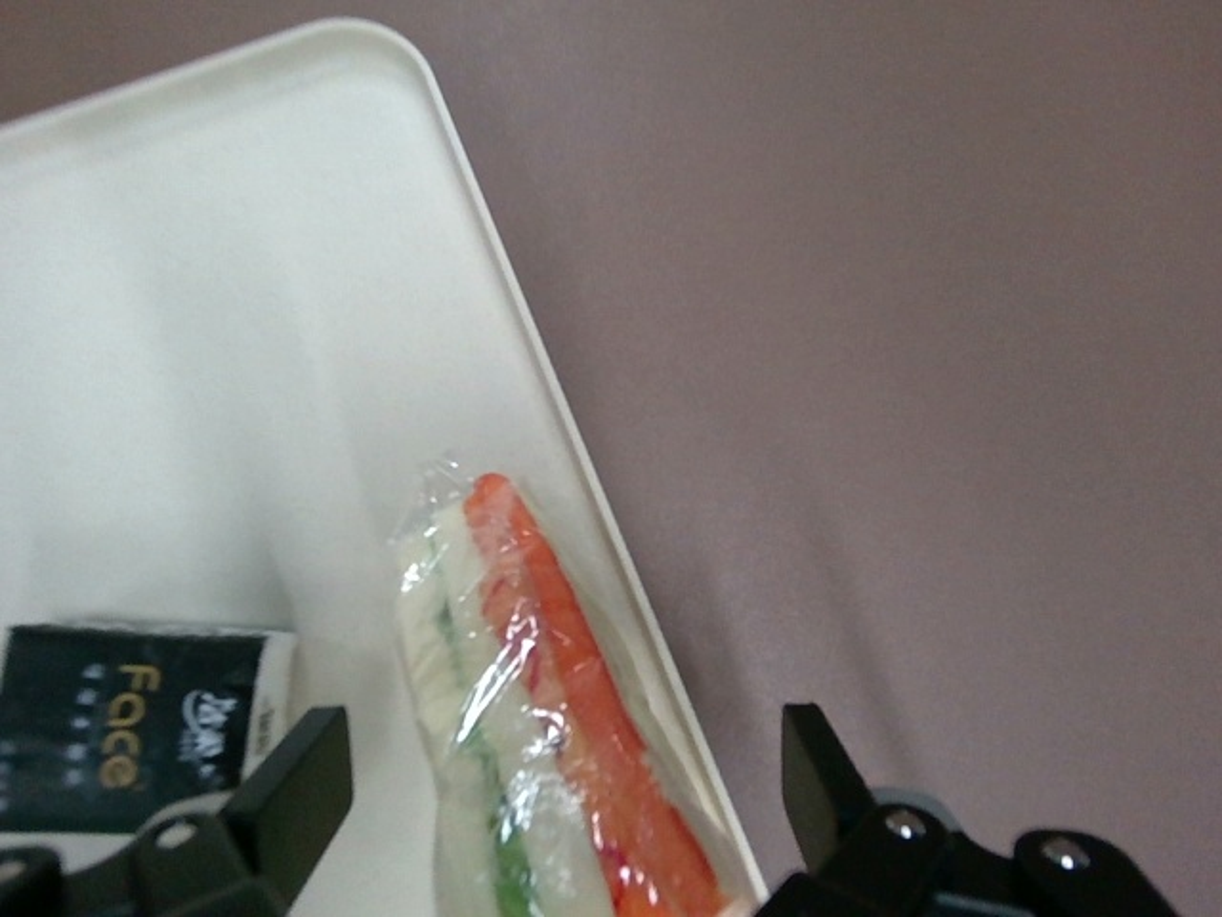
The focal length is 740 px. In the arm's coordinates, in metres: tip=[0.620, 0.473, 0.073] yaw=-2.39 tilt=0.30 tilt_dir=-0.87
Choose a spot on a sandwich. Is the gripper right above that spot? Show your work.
Sandwich: pixel (545, 736)
Where the gripper would land: (583, 681)
Offset right in the picture ≈ -0.012 m
Offset up in the picture ≈ -0.014 m
Picture right, in the arm's axes = (cos(yaw), sin(yaw)) = (cos(-2.39), sin(-2.39)) = (-0.731, -0.683)
Picture up, in the arm's axes = (-sin(yaw), cos(yaw)) = (0.683, -0.731)
Move = offset right × picture right + offset up × picture up = -0.012 × (-0.731, -0.683) + (-0.014) × (0.683, -0.731) = (-0.001, 0.018) m
New position = tip + move = (0.620, 0.473) + (-0.001, 0.018) = (0.619, 0.491) m
Length of the move = √((-0.001)² + 0.018²) = 0.018 m
Lined up (within 0.02 m)? 0.018 < 0.02, so yes
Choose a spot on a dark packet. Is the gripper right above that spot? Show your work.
Dark packet: pixel (134, 726)
Where the gripper would land: (583, 681)
Offset right in the picture ≈ -0.123 m
Offset up in the picture ≈ -0.010 m
Picture right, in the arm's axes = (cos(yaw), sin(yaw)) = (cos(-2.39), sin(-2.39)) = (-0.731, -0.683)
Picture up, in the arm's axes = (-sin(yaw), cos(yaw)) = (0.683, -0.731)
Move = offset right × picture right + offset up × picture up = -0.123 × (-0.731, -0.683) + (-0.010) × (0.683, -0.731) = (0.083, 0.091) m
New position = tip + move = (0.620, 0.473) + (0.083, 0.091) = (0.703, 0.564) m
Length of the move = √(0.083² + 0.091²) = 0.123 m
Lined up (within 0.02 m)? 0.123 ≥ 0.02, so no
